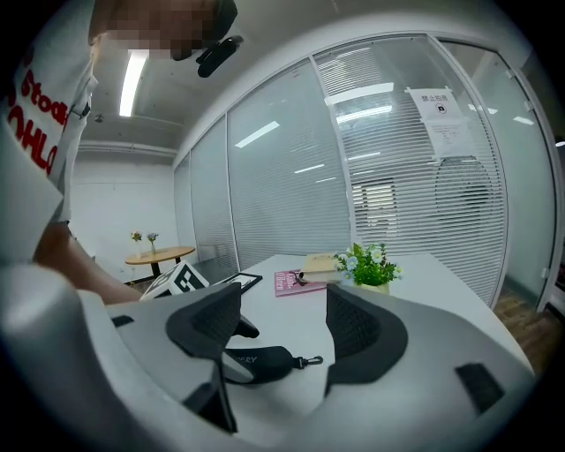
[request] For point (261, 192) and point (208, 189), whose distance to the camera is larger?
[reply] point (208, 189)
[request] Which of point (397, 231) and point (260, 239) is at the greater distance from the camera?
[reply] point (260, 239)
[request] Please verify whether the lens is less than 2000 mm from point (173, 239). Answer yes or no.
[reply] no
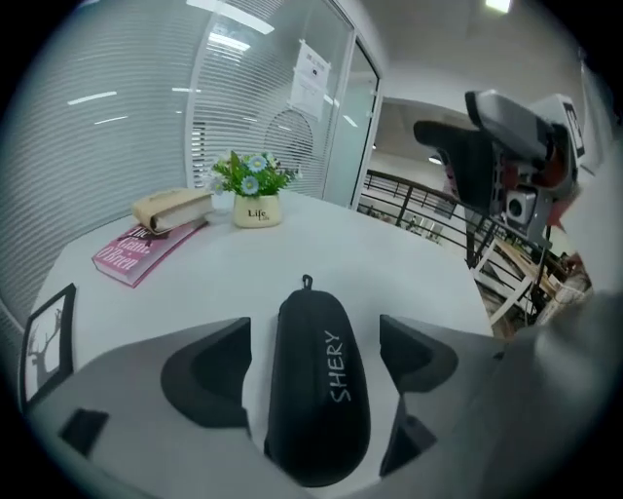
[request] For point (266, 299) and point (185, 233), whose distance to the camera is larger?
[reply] point (185, 233)
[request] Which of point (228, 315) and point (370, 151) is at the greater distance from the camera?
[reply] point (370, 151)
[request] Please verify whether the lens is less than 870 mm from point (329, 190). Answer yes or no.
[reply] no
